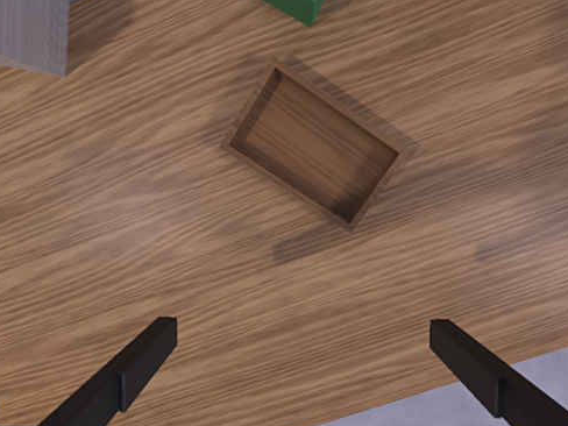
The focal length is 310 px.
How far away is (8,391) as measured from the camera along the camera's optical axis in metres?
0.222

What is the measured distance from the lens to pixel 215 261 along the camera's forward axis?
0.661ft

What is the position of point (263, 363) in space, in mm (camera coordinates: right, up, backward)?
(-14, -106, -215)

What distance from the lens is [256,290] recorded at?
0.672 ft

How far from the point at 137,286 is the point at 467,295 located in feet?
0.721

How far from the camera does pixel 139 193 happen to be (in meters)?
0.194

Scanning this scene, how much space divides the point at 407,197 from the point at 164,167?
153 millimetres

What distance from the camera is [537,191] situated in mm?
190

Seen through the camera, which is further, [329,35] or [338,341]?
[338,341]

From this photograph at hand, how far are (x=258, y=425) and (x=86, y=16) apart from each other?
0.946ft

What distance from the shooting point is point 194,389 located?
219 millimetres

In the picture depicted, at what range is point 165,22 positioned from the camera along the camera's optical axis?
6.90 inches

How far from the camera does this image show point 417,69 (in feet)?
0.584

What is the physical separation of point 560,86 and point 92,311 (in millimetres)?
326

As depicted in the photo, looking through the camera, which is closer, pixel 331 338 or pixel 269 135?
pixel 269 135

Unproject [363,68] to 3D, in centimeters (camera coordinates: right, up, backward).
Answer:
(4.6, 8.4, -17.8)
